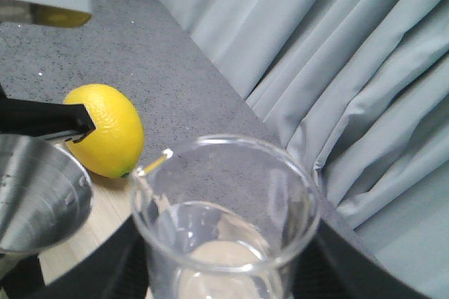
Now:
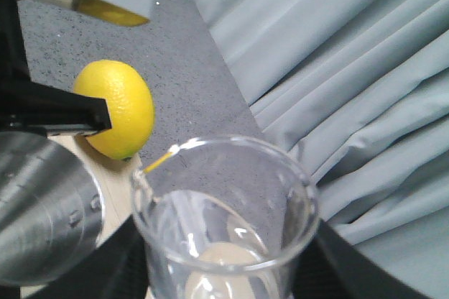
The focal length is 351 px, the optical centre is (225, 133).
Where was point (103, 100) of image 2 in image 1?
moved
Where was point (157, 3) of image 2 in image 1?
[132, 22]
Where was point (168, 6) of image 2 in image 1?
[144, 23]
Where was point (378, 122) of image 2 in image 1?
[372, 84]
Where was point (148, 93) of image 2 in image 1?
[131, 107]
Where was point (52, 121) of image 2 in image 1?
moved
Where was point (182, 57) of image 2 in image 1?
[168, 68]
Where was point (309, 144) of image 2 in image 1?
[311, 122]
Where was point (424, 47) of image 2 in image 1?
out of view
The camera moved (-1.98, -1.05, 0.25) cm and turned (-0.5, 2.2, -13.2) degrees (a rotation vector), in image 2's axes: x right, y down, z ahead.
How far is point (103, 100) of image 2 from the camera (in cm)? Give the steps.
Match in image 1: it moved, so can't triangulate
Depth by eye ≈ 19.4 cm
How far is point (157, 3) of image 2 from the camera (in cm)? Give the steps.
Match in image 1: (132, 22)
Lens distortion: small
Corrected for the turn = (132, 22) rotated by (0.5, -2.2, 13.2) degrees = (146, -3)
Shift in x = 146 - 157 = -11 px
Pixels from centre = 146 - 225 = -79 px
Depth = (focal length · move right - pixels from centre · move ahead) / shift = (351 · (-1.98) - (-79) · 0.25) / (-11) = (-694.98 - (-19.75)) / (-11) = -675.23 / (-11) = 61.4 cm
